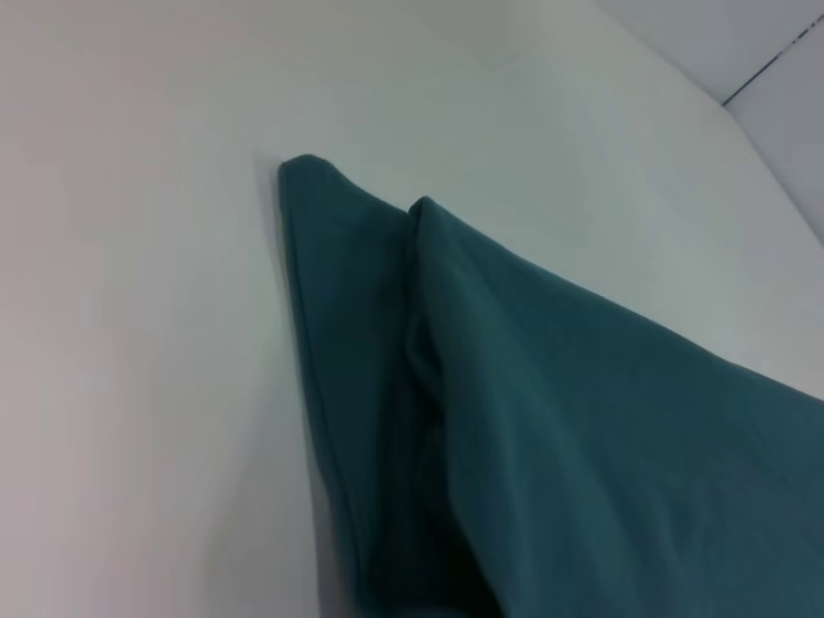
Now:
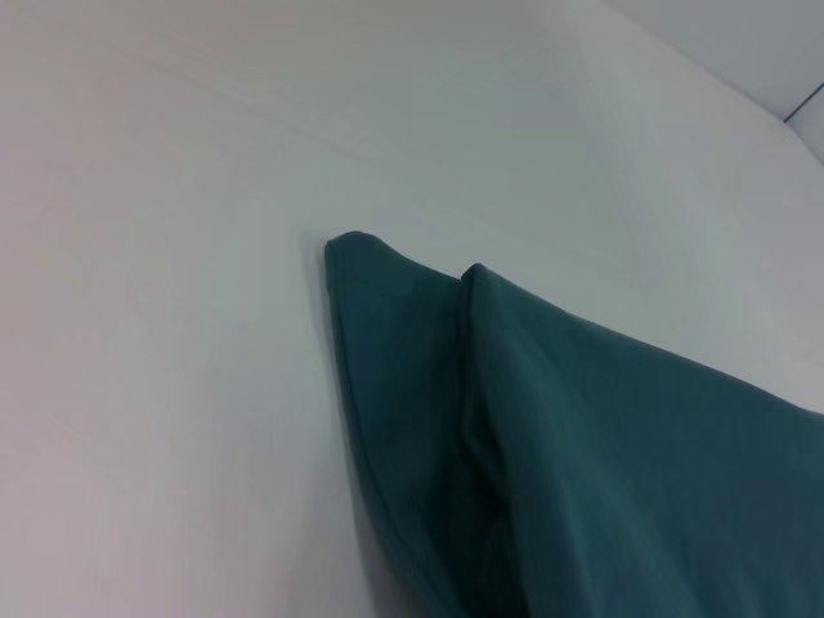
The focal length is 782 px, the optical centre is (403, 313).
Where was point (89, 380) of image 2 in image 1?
[42, 269]
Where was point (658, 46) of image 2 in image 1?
[607, 20]
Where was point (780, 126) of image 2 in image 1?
[719, 108]
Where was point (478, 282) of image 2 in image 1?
[425, 213]
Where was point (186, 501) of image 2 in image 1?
[137, 391]
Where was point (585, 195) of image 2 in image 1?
[531, 150]
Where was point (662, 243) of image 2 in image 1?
[602, 204]
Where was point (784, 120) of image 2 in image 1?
[722, 104]
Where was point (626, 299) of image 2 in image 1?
[566, 250]
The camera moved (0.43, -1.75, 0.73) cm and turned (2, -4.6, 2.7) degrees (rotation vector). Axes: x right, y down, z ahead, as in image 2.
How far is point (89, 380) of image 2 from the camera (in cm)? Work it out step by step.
In image 1: (42, 269)
Lens distortion: small
Without the rotation = (42, 269) rotated by (-2, 4.6, -2.7) degrees = (115, 312)
Disparity in y = 312 − 380 = -68 px
Pixels from centre = 312 − 313 = -1 px
Depth = (focal length × move down − pixels from centre × move ahead) / disparity = (782 × (-1.75) − (-1) × 0.73) / (-68) = (-1368.5 − (-0.73)) / (-68) = -1367.77 / (-68) = 20.1 cm
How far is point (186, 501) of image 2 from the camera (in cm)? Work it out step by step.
In image 1: (137, 391)
Lens distortion: small
Without the rotation = (137, 391) rotated by (-2, 4.6, -2.7) degrees = (209, 427)
Disparity in y = 427 − 501 = -74 px
Pixels from centre = 427 − 313 = 114 px
Depth = (focal length × move down − pixels from centre × move ahead) / disparity = (782 × (-1.75) − 114 × 0.73) / (-74) = (-1368.5 − 83.22) / (-74) = -1451.72 / (-74) = 19.6 cm
